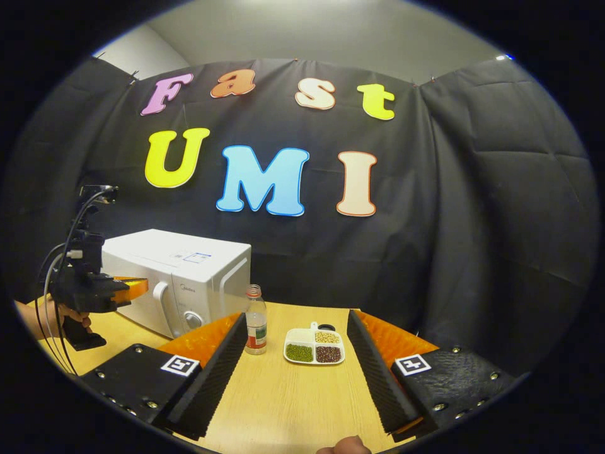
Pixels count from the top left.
direct distance the surface at (x=244, y=86)–the surface at (x=237, y=193) (centimetres) = 65.6
3D distance between the surface at (x=333, y=206) and the surface at (x=265, y=180) (centimetres) = 29.7
distance from camera to the surface at (x=244, y=86) (centimetres) = 75.2
the surface at (x=381, y=244) / the surface at (x=342, y=355) distance (centimetres) = 52.2
lens-to-surface at (x=333, y=206) distance (centimetres) = 78.7
the surface at (x=237, y=193) depth (from camera) (centimetres) = 77.5
